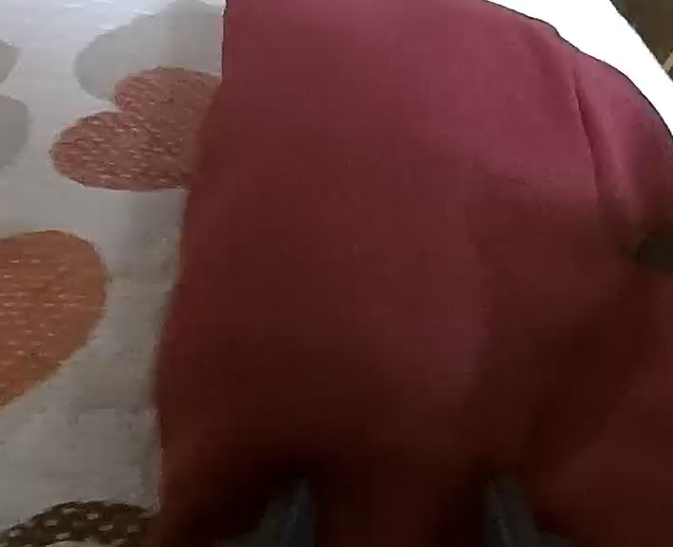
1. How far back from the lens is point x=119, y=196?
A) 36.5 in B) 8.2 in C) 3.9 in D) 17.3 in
B)
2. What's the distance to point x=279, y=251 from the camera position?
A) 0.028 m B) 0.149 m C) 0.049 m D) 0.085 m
B)
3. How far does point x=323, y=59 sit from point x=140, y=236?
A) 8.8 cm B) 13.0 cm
A)
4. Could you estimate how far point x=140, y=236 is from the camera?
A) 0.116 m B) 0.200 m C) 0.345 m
B)
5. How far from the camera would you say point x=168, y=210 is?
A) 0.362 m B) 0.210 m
B)
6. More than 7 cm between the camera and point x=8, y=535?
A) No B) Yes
B)
